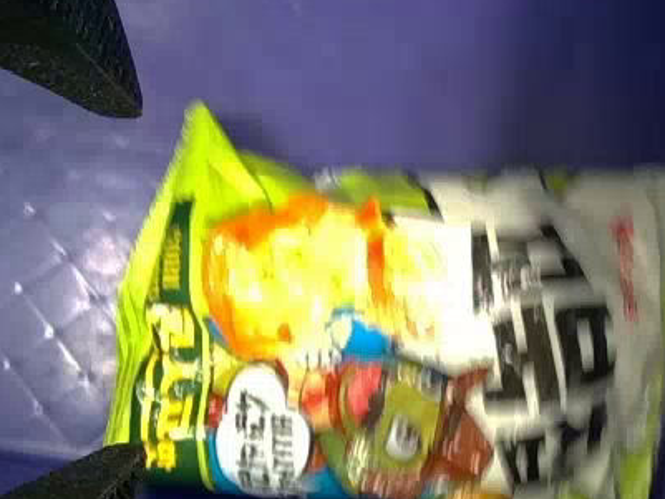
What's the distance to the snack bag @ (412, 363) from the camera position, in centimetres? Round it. 25 centimetres.
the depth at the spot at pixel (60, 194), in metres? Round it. 0.33 metres.
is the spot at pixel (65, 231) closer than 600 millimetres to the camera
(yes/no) Yes.
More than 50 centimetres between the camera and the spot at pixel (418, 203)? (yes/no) No.
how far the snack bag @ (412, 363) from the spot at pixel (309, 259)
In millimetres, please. 56 millimetres.
